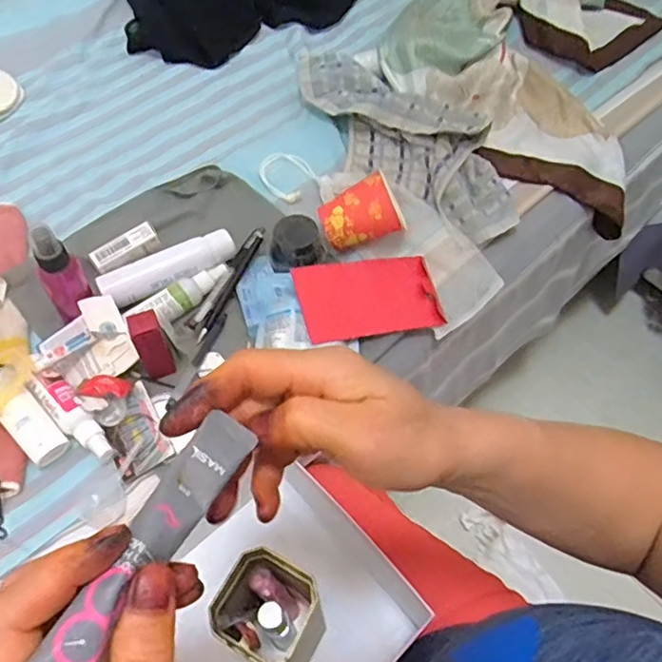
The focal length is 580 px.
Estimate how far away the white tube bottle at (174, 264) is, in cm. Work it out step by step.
Endpoints: (102, 295), (233, 241)
True size ≈ 15.4 cm
Size in the image = √((233 − 102)² + (295 − 241)²) = 142 px
Distance = focal length × true size ÷ size in the image = 580 × 15.4 ÷ 142 = 62.9 cm
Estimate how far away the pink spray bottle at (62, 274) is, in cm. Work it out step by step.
Endpoints: (33, 229), (80, 313)
True size ≈ 9.3 cm
Size in the image = √((80 − 33)² + (313 − 229)²) = 96 px
Distance = focal length × true size ÷ size in the image = 580 × 9.3 ÷ 96 = 56.2 cm
